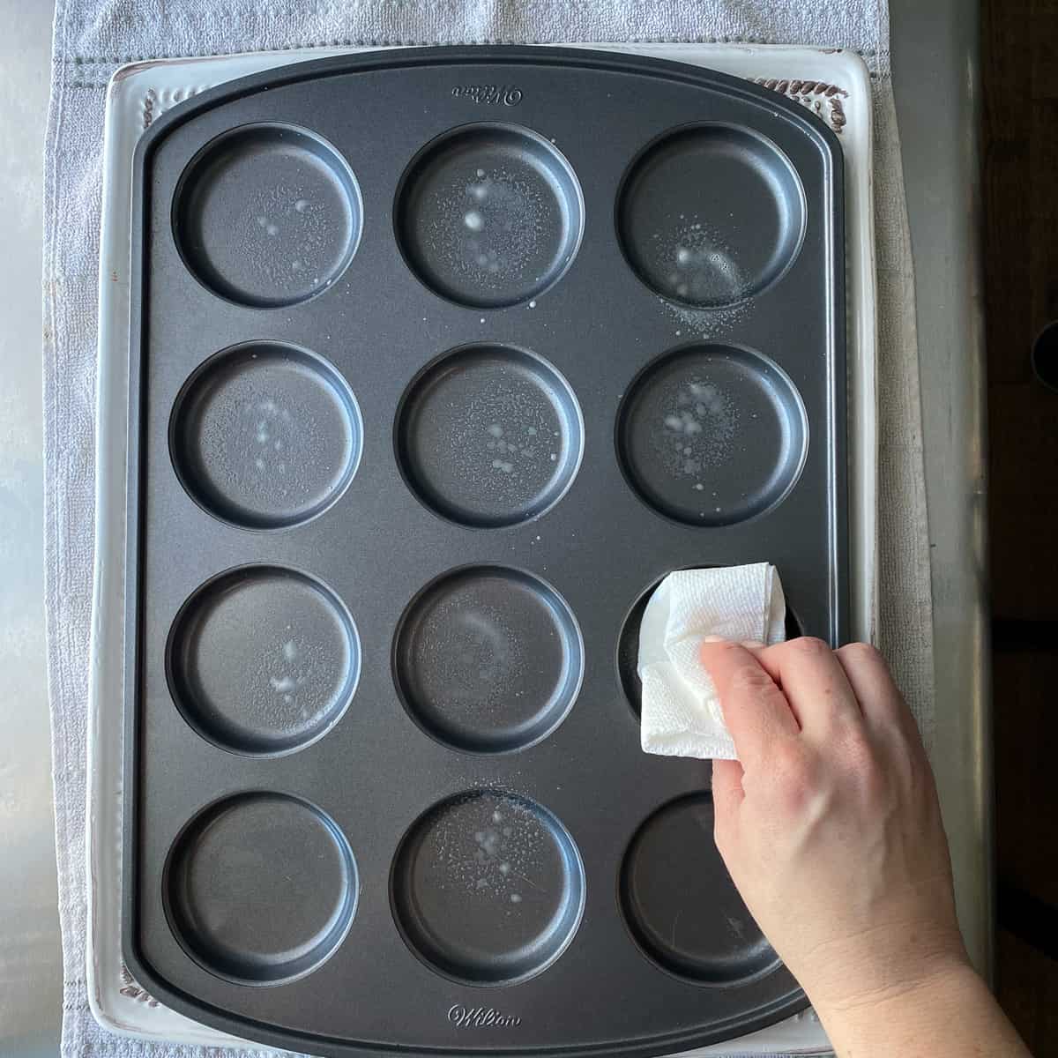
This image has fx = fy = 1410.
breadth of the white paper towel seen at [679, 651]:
51 millimeters
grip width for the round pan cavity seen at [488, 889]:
76 millimeters
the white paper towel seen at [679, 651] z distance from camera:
521 millimeters
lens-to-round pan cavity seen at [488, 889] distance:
547 millimeters
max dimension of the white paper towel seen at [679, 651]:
75 millimeters
